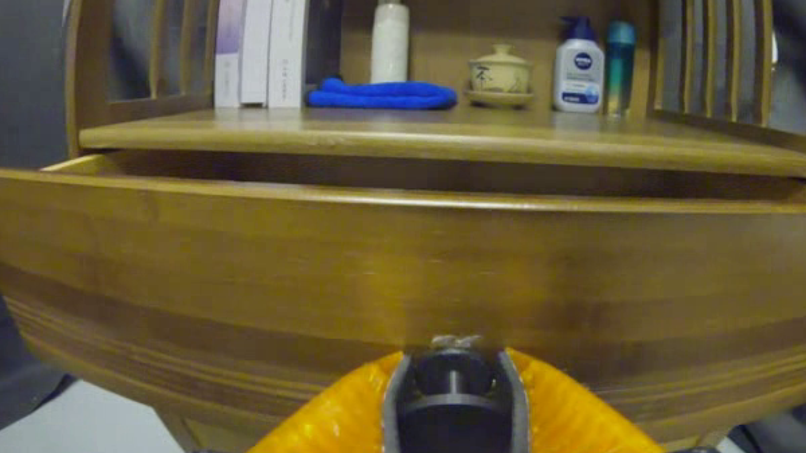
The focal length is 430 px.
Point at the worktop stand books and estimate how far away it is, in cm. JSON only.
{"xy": [280, 10], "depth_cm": 37.1}
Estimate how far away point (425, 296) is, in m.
0.137
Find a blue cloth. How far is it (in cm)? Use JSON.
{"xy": [380, 94], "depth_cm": 40.6}
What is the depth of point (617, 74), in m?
0.519
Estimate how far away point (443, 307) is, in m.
0.138
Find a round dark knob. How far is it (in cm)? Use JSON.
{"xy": [452, 410], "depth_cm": 10.2}
